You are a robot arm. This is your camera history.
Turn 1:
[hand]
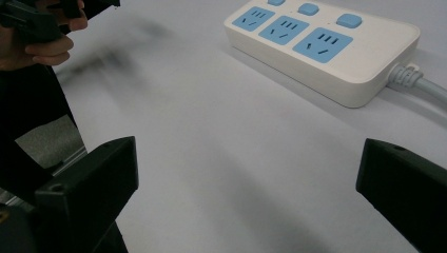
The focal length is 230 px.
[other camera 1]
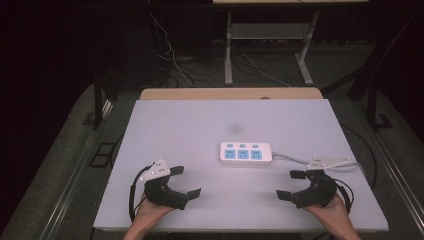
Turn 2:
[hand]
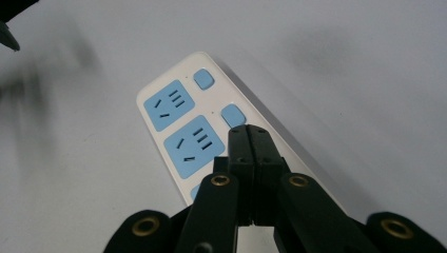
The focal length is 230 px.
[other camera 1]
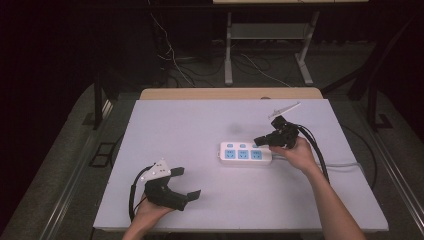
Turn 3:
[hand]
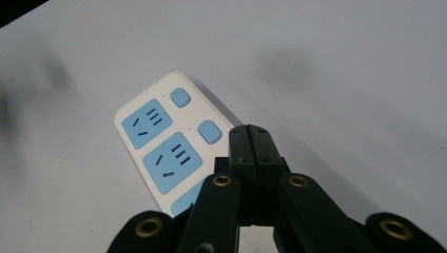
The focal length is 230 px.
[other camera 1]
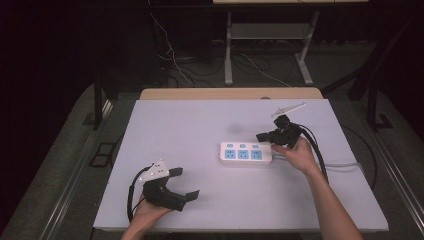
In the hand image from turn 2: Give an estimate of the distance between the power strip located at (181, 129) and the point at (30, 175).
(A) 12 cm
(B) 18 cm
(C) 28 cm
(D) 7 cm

B

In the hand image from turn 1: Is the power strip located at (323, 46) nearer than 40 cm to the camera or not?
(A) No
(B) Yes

B

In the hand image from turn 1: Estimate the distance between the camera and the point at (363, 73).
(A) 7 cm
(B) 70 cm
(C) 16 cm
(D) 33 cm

C

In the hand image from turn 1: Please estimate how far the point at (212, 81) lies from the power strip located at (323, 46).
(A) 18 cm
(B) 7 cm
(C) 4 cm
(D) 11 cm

D

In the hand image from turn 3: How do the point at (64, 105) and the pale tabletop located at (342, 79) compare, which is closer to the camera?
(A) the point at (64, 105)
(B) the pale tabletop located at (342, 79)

B

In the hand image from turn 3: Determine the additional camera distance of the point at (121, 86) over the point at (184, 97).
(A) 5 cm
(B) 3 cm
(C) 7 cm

C

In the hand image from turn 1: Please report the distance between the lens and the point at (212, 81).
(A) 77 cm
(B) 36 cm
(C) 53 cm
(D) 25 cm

D

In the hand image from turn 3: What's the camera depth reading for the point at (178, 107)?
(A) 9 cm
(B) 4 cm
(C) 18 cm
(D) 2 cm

C

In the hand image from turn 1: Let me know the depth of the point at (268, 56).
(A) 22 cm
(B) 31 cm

A

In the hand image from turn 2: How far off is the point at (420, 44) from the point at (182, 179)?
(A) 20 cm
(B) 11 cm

A

